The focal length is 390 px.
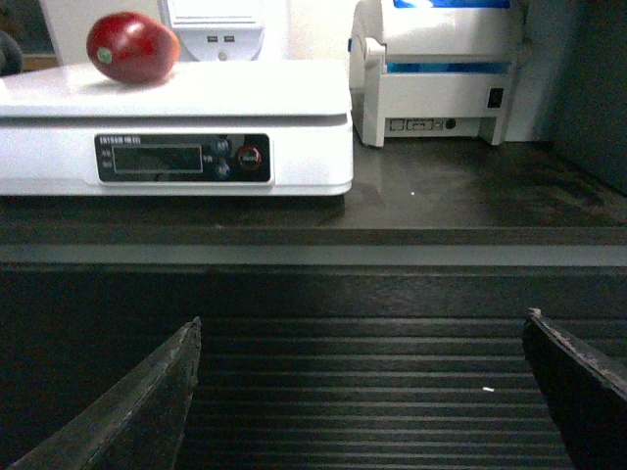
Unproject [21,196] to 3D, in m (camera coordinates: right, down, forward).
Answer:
(-0.266, -0.042, 0.350)

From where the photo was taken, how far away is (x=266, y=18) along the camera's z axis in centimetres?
55.7

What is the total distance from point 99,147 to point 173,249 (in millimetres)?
92

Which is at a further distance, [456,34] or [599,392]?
[456,34]

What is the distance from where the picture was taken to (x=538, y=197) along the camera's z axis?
13.82 inches

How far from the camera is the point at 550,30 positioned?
16.46 inches

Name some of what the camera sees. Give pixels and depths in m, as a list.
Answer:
- white printer [441, 69]: 0.440 m
- scale [295, 147]: 0.298 m
- dark red mango [132, 47]: 0.316 m

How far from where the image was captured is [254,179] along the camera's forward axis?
0.301 meters

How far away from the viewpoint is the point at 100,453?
0.062m

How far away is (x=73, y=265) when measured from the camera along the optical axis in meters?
0.317

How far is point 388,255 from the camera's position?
314 mm

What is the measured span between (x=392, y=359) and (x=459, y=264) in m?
0.108

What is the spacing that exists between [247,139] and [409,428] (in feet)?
1.065

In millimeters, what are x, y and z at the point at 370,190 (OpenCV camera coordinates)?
(45, -49, 364)

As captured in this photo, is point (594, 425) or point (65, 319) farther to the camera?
point (65, 319)

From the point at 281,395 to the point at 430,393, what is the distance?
144 millimetres

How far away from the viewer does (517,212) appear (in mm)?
323
